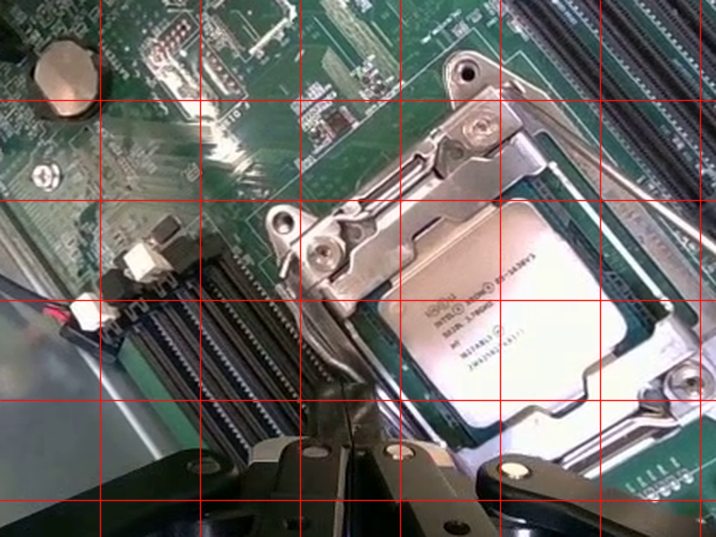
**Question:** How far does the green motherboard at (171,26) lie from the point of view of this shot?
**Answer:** Around 6.5 inches

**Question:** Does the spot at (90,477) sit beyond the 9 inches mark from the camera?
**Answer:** No

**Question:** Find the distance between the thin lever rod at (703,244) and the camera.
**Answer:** Around 5.7 inches

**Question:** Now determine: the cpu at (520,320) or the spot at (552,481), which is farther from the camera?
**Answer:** The cpu at (520,320)

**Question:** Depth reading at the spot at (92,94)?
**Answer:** Around 6.6 inches

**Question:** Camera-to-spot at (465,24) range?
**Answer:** Around 6.0 inches

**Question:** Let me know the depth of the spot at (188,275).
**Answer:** Around 6.5 inches

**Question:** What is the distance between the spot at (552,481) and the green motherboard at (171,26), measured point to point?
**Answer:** Around 5.3 inches

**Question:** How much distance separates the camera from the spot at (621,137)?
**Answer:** Around 5.8 inches

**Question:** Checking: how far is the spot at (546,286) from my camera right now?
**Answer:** Around 5.9 inches

